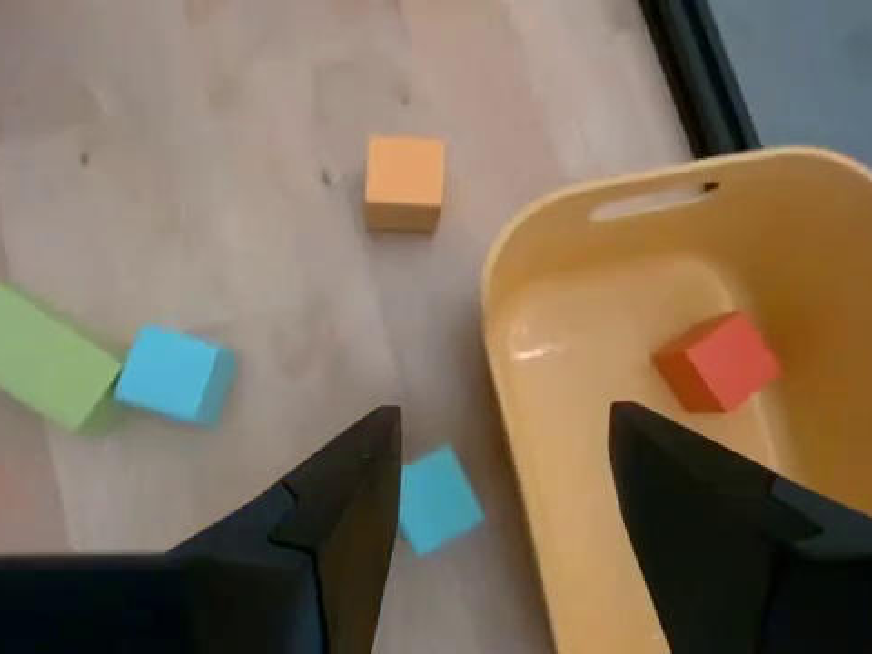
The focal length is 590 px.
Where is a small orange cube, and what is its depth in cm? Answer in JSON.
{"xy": [404, 178], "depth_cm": 22.8}
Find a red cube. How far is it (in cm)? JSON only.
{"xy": [714, 360], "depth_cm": 22.7}
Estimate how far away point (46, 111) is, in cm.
24.6
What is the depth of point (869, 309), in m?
0.205
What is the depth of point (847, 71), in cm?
120.9
